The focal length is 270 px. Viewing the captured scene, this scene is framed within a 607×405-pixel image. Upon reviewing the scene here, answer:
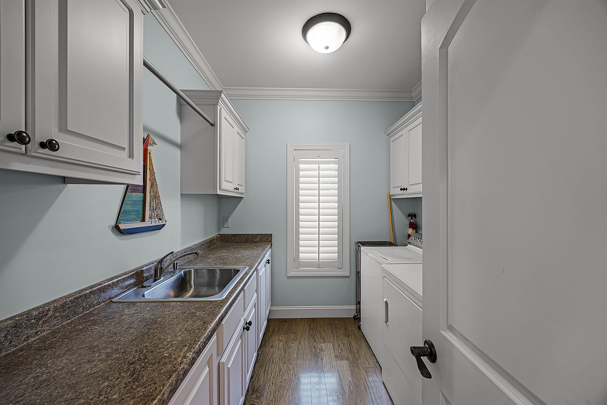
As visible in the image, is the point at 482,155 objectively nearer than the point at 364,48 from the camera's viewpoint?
Yes

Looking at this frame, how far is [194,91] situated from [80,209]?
4.37ft

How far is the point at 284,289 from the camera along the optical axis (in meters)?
3.28

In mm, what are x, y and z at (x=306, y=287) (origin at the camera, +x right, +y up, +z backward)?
(42, -1030, -3293)

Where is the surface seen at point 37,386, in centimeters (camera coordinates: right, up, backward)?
(-67, -46, -69)

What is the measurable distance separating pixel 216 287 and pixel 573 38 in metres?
1.98

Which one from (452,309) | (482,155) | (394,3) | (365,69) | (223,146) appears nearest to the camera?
(482,155)

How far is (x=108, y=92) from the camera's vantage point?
86 centimetres

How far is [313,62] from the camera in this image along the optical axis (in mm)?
2652

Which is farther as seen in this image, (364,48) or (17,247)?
(364,48)

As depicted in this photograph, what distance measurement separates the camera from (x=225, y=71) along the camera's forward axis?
2844 mm

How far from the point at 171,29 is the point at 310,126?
5.56 feet

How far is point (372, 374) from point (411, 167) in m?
1.83

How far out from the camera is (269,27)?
214cm

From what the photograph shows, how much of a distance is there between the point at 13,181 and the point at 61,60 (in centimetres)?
49

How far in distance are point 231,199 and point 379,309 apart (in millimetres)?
2015

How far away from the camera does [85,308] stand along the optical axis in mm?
1155

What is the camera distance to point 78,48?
75 centimetres

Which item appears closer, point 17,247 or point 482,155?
point 482,155

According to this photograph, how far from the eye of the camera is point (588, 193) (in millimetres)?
374

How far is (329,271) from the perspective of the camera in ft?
10.8

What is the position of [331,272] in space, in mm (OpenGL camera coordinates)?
(340, -840, -3289)

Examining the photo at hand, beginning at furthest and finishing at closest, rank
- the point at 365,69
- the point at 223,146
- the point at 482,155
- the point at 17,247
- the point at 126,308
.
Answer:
1. the point at 365,69
2. the point at 223,146
3. the point at 126,308
4. the point at 17,247
5. the point at 482,155
